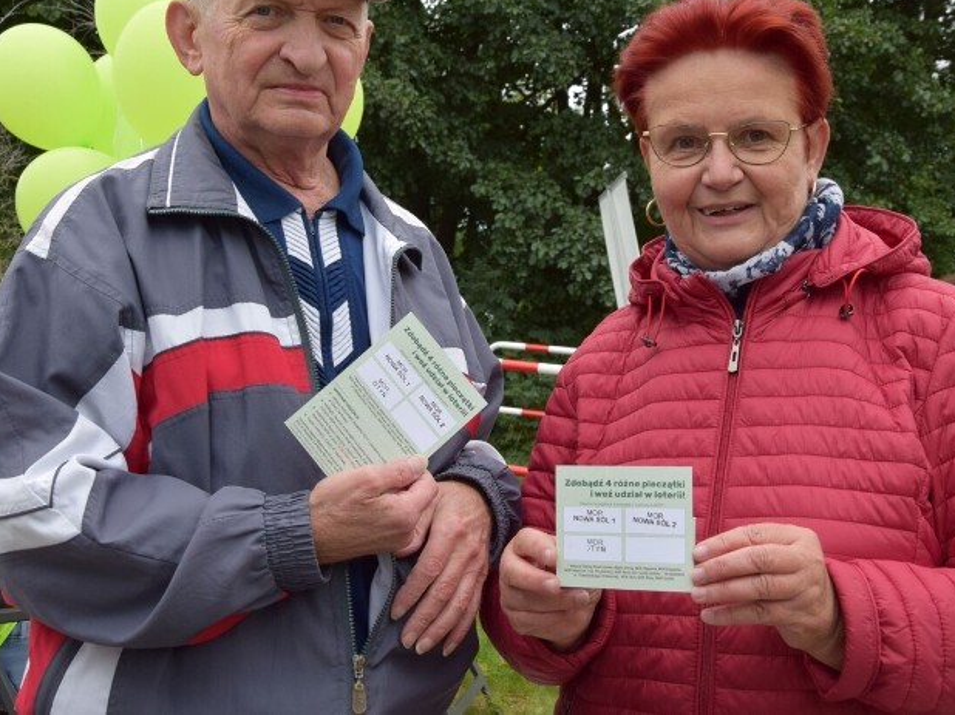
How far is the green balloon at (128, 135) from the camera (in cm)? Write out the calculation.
Endpoints: (122, 115), (122, 159)
Actual span ~ 21.0 cm
Apparent span = 159 - 115 = 44 px
Focal length ~ 1030 px
Distance from the camera = focal length * actual span / apparent span = 1030 * 21.0 / 44 = 491.6 cm
